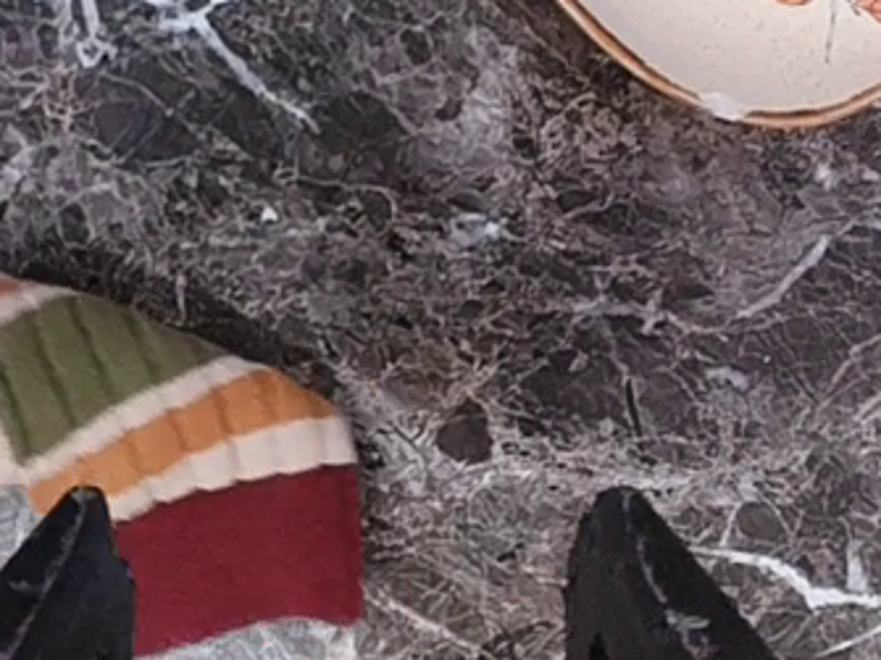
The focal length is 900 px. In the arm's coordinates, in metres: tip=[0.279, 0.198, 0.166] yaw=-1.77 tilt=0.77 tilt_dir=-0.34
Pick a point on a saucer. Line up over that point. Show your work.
Saucer: at (761, 24)
Spot straight below the gripper: (277, 431)
Offset right in the picture ≈ 0.143 m
Offset up in the picture ≈ 0.115 m
Picture right, in the arm's axes = (cos(yaw), sin(yaw)) = (cos(-1.77), sin(-1.77)) = (-0.198, -0.980)
Picture up, in the arm's axes = (-sin(yaw), cos(yaw)) = (0.980, -0.198)
Move = offset right × picture right + offset up × picture up = 0.143 × (-0.198, -0.980) + 0.115 × (0.980, -0.198) = (0.084, -0.163) m
Target = tip + move = (0.279, 0.198) + (0.084, -0.163) = (0.363, 0.035) m
Length of the move = √(0.084² + (-0.163)²) = 0.183 m
Lined up before the move (within 0.02 m)? 0.183 ≥ 0.02, so no
